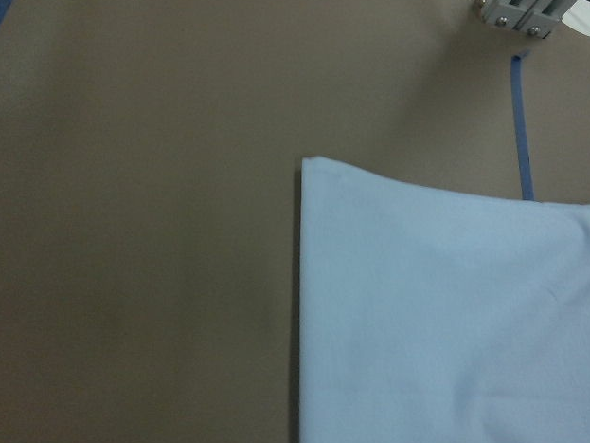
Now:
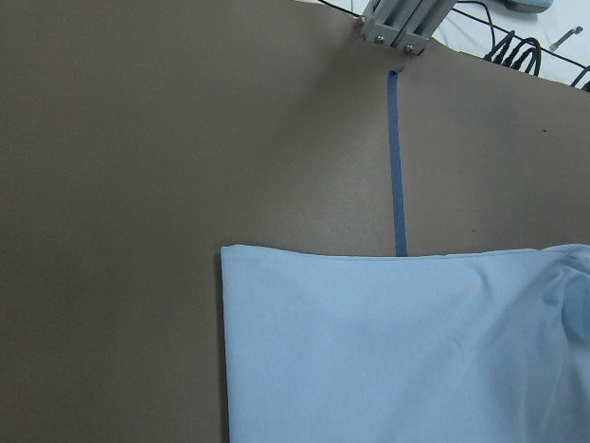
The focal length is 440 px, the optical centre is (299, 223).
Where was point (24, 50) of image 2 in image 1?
[138, 37]
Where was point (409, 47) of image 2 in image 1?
[534, 30]
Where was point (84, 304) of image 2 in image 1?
[204, 303]
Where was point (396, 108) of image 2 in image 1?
[521, 97]
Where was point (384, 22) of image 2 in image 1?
[510, 1]
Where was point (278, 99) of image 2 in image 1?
[394, 86]
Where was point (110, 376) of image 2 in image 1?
[231, 381]
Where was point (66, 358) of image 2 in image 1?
[187, 359]
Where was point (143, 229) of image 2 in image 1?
[260, 224]
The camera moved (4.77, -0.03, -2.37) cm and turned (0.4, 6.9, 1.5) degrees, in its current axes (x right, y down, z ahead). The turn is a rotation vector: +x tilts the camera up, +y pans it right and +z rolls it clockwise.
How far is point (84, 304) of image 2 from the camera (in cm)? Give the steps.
Match in image 1: (204, 303)
Lens distortion: small
Corrected for the turn = (204, 303) rotated by (-0.4, -6.9, -1.5) degrees = (149, 312)
Disparity in x = 149 - 84 = 65 px
Pixels from centre = 149 - 299 = -150 px
Depth = (focal length * move right - pixels from centre * move ahead) / disparity = (440 * 4.77 - (-150) * (-2.37)) / 65 = (2098.8 - 355.5) / 65 = 1743.3 / 65 = 26.8 cm
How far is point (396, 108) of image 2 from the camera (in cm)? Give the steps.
Match in image 1: (521, 97)
Lens distortion: small
Corrected for the turn = (521, 97) rotated by (-0.4, -6.9, -1.5) degrees = (455, 102)
Disparity in x = 455 - 396 = 59 px
Pixels from centre = 455 - 299 = 156 px
Depth = (focal length * move right - pixels from centre * move ahead) / disparity = (440 * 4.77 - 156 * (-2.37)) / 59 = (2098.8 - (-369.72)) / 59 = 2468.52 / 59 = 41.8 cm
